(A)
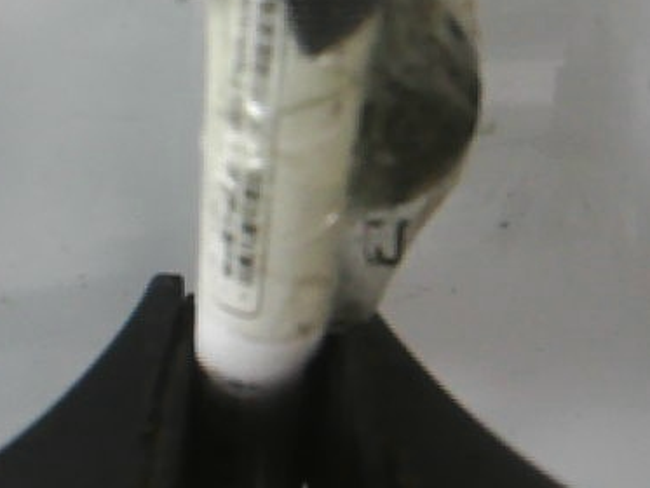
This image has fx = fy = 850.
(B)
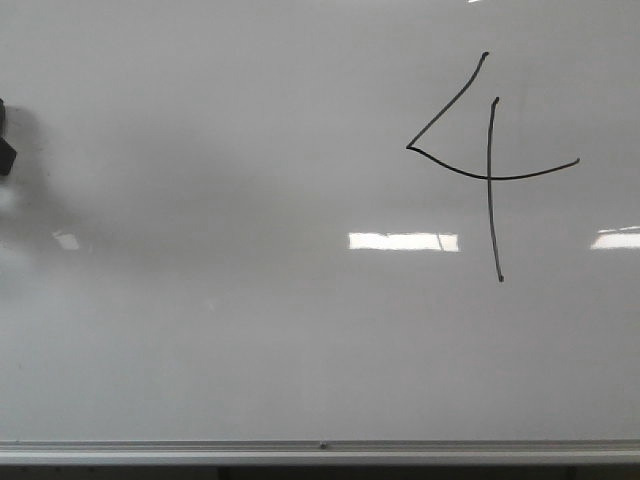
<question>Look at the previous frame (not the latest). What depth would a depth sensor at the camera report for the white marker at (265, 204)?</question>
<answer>about 85 millimeters</answer>
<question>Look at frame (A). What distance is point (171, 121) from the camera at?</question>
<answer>about 120 millimeters</answer>
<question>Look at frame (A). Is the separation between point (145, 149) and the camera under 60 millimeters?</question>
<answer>no</answer>
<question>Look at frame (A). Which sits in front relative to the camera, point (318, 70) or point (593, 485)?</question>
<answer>point (318, 70)</answer>
